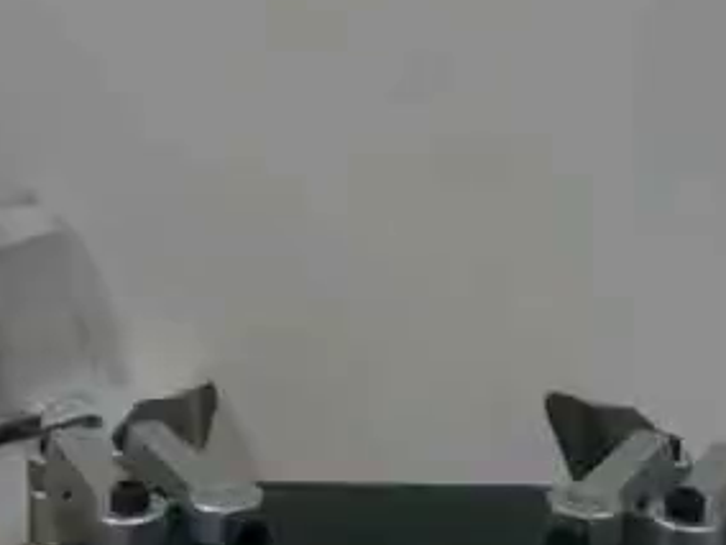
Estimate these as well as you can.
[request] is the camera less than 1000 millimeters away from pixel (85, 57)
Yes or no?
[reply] Yes
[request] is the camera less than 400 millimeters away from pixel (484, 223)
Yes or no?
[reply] No
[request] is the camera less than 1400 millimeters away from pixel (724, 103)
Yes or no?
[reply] Yes
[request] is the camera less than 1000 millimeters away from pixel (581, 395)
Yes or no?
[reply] Yes
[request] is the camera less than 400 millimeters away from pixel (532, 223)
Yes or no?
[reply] No
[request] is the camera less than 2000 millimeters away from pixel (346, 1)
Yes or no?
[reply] Yes
